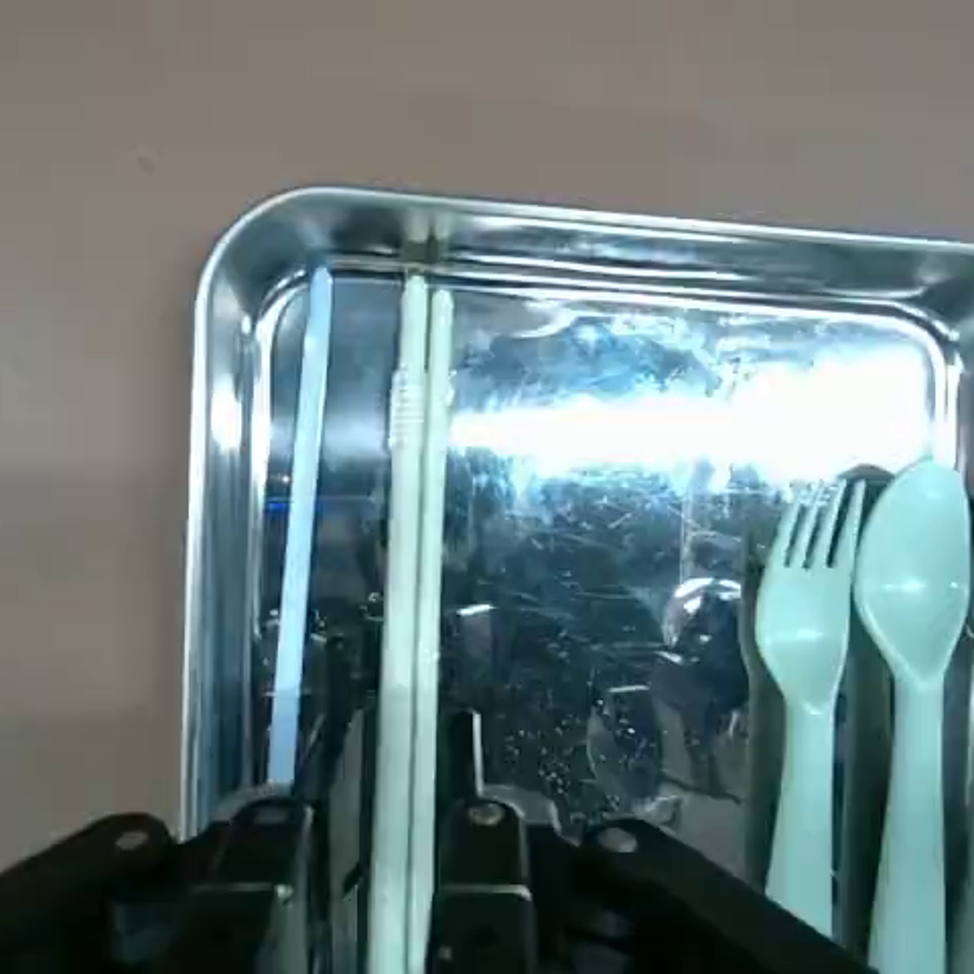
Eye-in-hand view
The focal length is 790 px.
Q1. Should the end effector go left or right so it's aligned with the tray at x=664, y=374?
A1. Right

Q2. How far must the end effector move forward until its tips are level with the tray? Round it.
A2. 2 in

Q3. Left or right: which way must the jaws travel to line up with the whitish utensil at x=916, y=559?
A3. Right

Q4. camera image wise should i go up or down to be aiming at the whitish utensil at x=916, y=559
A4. Up

